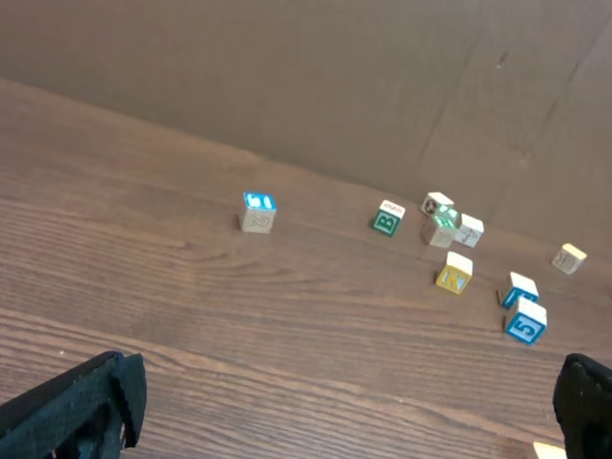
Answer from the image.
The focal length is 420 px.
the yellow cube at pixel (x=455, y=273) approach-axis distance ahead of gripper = 31.0 centimetres
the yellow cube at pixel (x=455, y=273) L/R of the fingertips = Right
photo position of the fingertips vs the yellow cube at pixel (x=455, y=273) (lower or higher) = Lower
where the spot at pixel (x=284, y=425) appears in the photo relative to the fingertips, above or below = Below
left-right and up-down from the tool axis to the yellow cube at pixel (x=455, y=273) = 13.1 centimetres to the right, 16.6 centimetres down
